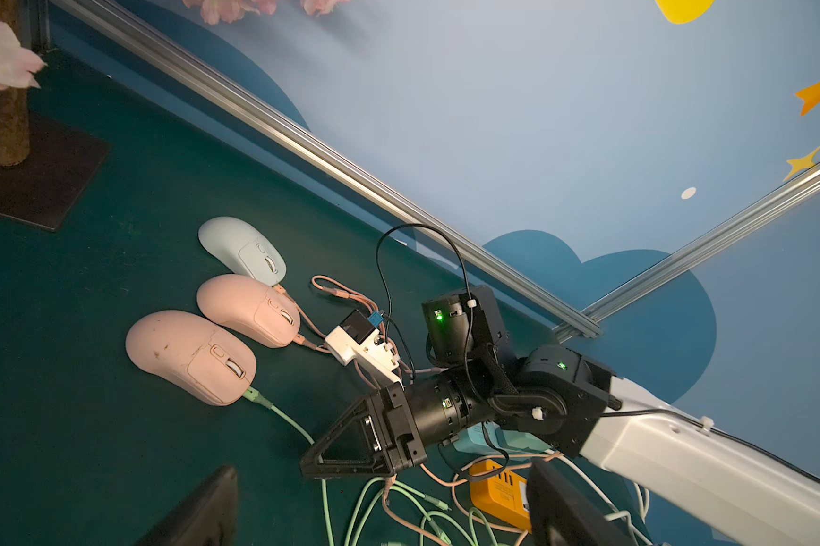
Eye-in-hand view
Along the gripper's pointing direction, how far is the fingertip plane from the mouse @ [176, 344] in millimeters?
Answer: 152 millimeters
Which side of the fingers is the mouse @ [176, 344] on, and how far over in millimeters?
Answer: left by 171 millimeters
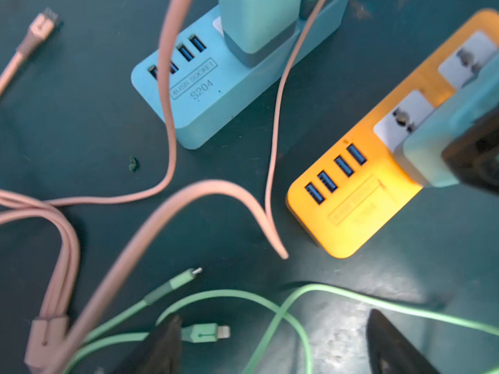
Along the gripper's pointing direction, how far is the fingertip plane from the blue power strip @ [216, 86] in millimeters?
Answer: 87 millimeters
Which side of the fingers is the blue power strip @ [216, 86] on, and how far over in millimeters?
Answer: left by 34 millimeters
